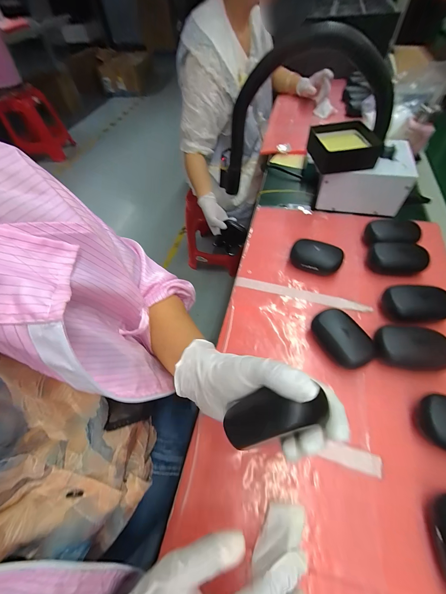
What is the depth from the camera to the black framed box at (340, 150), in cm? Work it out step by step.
Edges: (307, 152), (382, 142)
True size parallel to the image plane ≈ 14.1 cm
Size in pixels = √((382 - 307)² + (152 - 142)²) = 76 px
Focal length ≈ 240 px
Depth = focal length × true size / size in pixels = 240 × 14.1 / 76 = 44.5 cm
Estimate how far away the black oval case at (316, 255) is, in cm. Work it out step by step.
Edges: (290, 250), (341, 264)
True size parallel to the image plane ≈ 9.2 cm
Size in pixels = √((341 - 290)² + (264 - 250)²) = 53 px
Depth = focal length × true size / size in pixels = 240 × 9.2 / 53 = 41.7 cm
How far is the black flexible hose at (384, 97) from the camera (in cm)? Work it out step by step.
Edges: (361, 32), (228, 193)
True size parallel to the image plane ≈ 38.3 cm
Size in pixels = √((361 - 228)² + (193 - 32)²) = 209 px
Depth = focal length × true size / size in pixels = 240 × 38.3 / 209 = 44.0 cm
